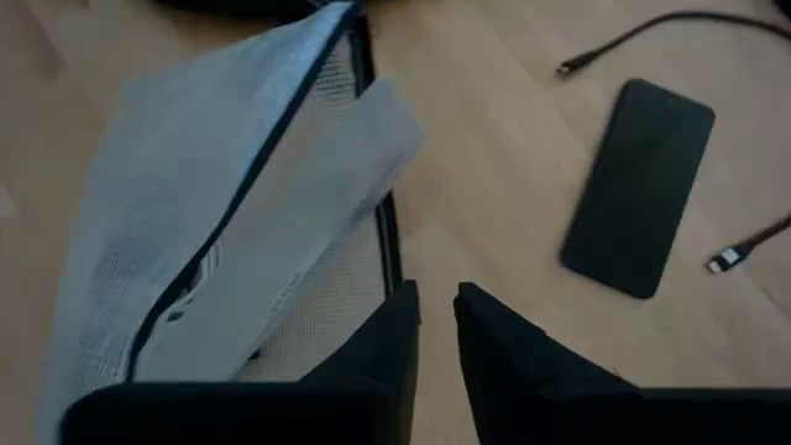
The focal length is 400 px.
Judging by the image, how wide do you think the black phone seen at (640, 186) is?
7.7 cm

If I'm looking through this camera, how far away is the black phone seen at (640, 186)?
31.3 cm

